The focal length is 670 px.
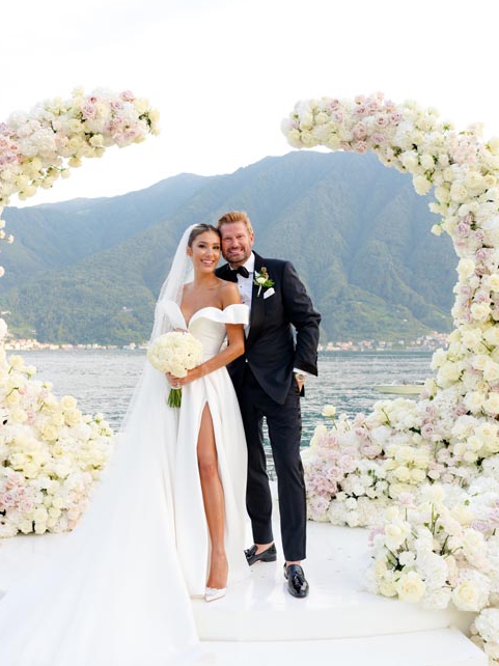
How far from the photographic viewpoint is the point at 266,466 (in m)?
4.25

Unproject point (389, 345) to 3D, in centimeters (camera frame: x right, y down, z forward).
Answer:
(907, 85, 4406)

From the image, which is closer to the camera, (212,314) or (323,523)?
(212,314)

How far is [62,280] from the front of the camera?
60.4 metres

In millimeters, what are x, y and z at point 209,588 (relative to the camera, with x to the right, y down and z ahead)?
(-231, 1456, 3791)

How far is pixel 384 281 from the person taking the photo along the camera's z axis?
5212cm

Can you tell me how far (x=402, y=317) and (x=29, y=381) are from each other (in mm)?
40878

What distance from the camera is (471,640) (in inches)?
154

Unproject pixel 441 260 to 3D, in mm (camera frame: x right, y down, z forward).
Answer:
(16117, -6053, 57457)

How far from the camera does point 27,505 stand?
17.5 feet

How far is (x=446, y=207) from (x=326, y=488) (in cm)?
268

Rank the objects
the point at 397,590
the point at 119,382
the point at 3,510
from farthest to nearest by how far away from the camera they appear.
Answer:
the point at 119,382
the point at 3,510
the point at 397,590

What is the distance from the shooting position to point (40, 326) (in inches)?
2189

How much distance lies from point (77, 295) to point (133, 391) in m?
54.6

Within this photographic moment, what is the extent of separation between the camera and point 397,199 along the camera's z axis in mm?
73688

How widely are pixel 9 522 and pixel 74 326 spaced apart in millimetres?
50009

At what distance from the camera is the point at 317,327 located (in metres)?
4.09

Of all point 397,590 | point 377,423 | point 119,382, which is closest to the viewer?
point 397,590

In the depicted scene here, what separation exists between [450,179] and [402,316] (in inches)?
1593

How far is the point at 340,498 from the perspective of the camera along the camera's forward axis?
592 cm

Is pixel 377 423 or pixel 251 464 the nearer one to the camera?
pixel 251 464

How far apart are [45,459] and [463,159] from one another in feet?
14.2
